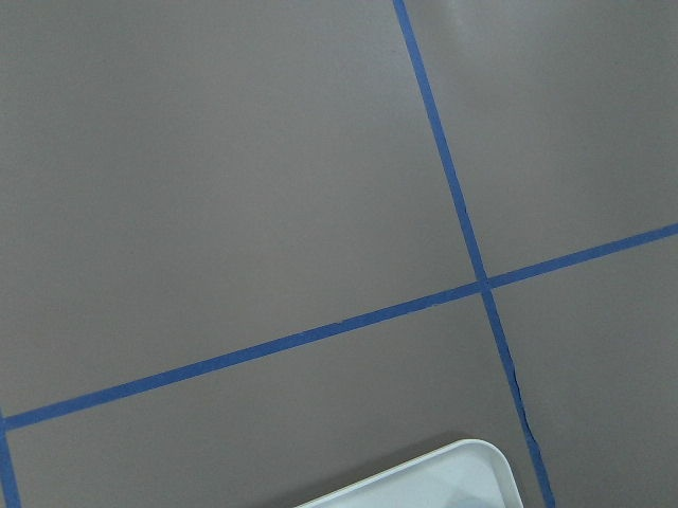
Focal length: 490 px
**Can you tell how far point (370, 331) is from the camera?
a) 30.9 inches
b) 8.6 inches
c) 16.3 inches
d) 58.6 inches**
c

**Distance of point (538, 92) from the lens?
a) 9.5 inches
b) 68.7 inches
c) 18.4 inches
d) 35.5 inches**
c

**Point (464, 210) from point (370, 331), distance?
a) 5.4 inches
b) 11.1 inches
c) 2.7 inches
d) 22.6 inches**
a

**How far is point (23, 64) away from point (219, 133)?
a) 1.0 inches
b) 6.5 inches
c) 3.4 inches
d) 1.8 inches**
b

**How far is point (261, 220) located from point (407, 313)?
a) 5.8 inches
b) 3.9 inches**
a

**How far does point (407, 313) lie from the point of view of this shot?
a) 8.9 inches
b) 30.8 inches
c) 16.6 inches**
c

